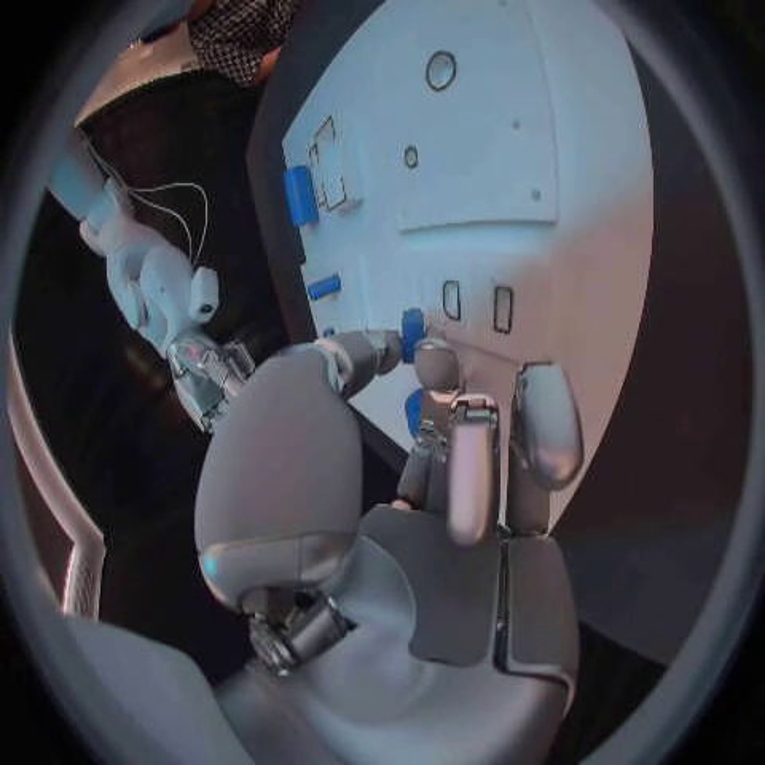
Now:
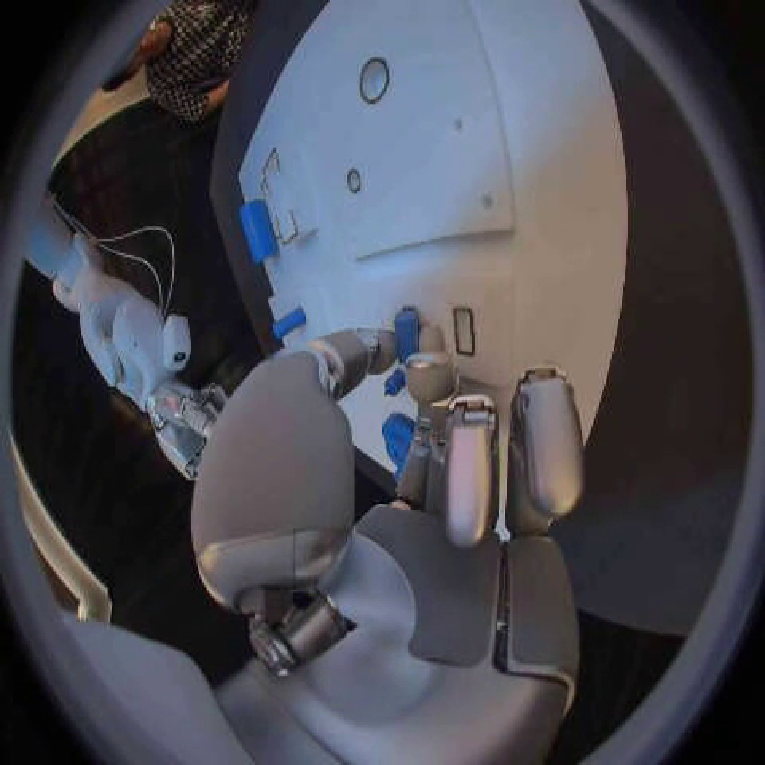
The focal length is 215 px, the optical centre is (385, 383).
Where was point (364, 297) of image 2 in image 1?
[406, 268]
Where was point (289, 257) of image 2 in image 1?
[329, 224]
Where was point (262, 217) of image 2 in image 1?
[305, 183]
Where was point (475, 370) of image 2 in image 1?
[508, 348]
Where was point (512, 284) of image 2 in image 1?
[550, 272]
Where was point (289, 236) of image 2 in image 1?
[336, 202]
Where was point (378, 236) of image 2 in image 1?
[429, 211]
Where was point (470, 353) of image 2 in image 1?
[507, 330]
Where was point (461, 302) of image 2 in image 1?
[503, 281]
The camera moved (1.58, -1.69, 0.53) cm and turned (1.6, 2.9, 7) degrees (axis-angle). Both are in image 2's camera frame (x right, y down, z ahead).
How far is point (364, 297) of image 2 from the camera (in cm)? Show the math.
Same point in image 1: (406, 268)
Lens distortion: too large to triangulate
Depth by eye ≈ 15.8 cm
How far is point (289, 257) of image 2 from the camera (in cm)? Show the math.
Same point in image 1: (329, 224)
Lens distortion: too large to triangulate
Depth by eye ≈ 20.7 cm
